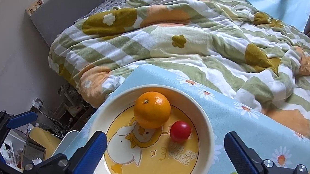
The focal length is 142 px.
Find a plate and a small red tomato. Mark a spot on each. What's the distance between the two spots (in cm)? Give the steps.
Plate: at (208, 128), depth ≈ 18.8 cm
Small red tomato: at (180, 130), depth ≈ 19.8 cm
Difference in the image plane ≈ 4.0 cm
Depth difference = 19.8 − 18.8 = 1.0 cm
Distance = √(difference in the image plane² + depth difference²) = √(4.0² + 1.0²) = 4.1 cm
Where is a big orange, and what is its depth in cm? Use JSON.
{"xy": [152, 109], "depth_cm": 20.0}
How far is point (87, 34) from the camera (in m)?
0.681
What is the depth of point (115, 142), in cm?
22.7
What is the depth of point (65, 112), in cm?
115.9
